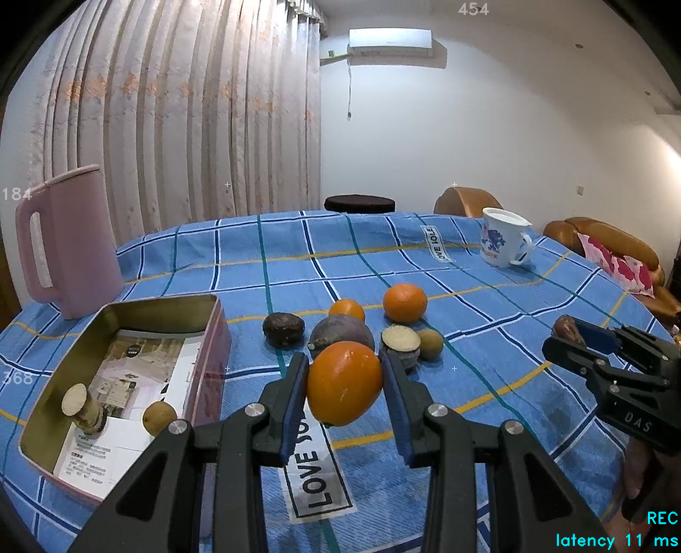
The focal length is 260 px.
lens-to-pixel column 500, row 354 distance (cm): 21.9
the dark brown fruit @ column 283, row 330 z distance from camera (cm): 22.4
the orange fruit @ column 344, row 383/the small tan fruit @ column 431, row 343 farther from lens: small tan fruit
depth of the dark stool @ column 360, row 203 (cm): 207.4
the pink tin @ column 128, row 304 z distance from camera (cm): 20.3
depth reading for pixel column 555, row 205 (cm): 204.0
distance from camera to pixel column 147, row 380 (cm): 17.3
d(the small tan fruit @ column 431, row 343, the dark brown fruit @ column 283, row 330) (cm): 12.9
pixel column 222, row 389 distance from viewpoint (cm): 18.2
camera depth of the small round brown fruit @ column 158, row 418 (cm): 12.4
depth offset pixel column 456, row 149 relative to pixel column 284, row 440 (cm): 203.6
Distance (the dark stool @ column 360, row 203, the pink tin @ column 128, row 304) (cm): 205.1
